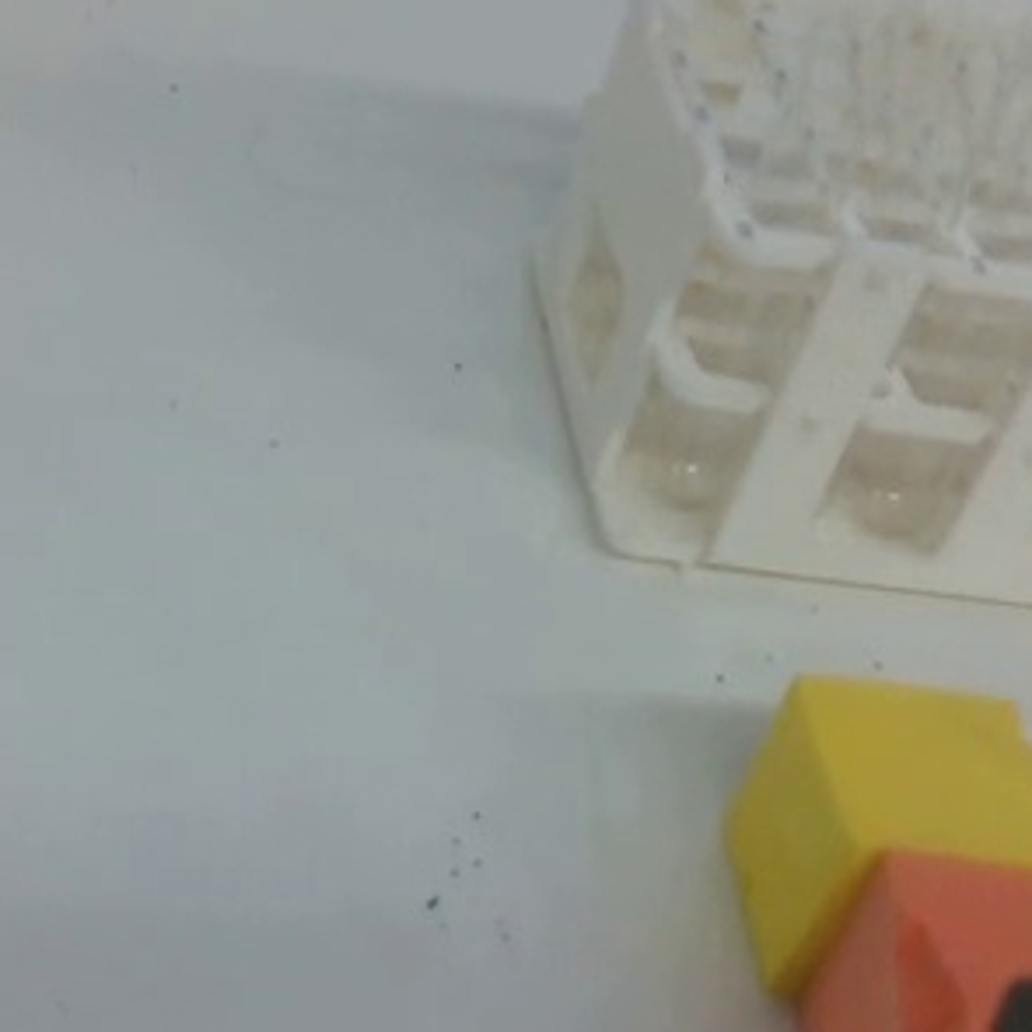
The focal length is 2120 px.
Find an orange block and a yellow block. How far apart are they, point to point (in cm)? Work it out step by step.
Orange block: at (900, 998), depth ≈ 28.8 cm
Yellow block: at (869, 764), depth ≈ 31.6 cm
Difference across the image ≈ 3.0 cm
Depth difference = 31.6 - 28.8 = 2.8 cm
Total distance = √(difference across the image² + depth difference²) = √(3.0² + 2.8²) = 4.1 cm
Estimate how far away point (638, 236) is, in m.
0.41
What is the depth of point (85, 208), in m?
0.47
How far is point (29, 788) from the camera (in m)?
0.33
